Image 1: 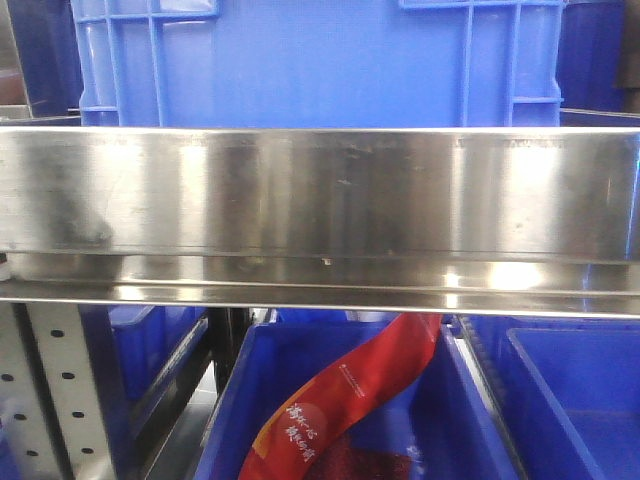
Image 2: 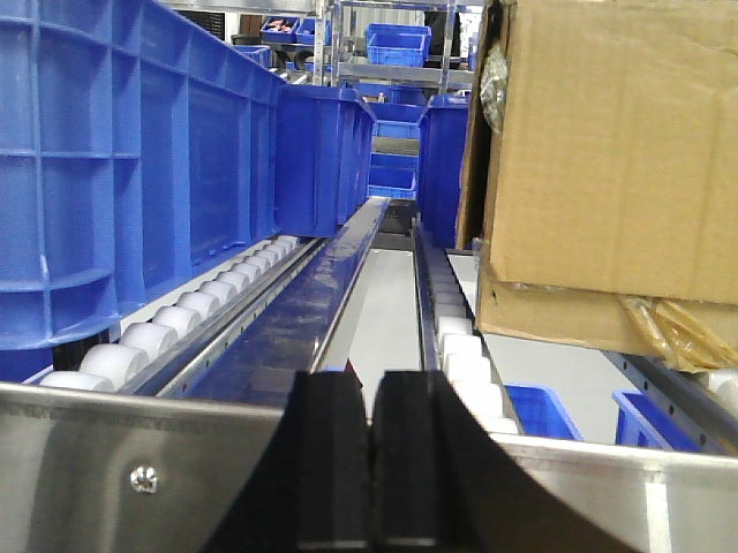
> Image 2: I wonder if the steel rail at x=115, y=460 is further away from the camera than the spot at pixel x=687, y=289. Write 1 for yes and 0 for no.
0
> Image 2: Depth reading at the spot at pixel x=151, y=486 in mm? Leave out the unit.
192
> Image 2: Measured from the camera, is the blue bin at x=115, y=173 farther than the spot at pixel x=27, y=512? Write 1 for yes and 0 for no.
1
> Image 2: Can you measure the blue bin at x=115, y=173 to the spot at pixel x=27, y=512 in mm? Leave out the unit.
158
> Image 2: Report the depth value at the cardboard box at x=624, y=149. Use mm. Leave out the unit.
305
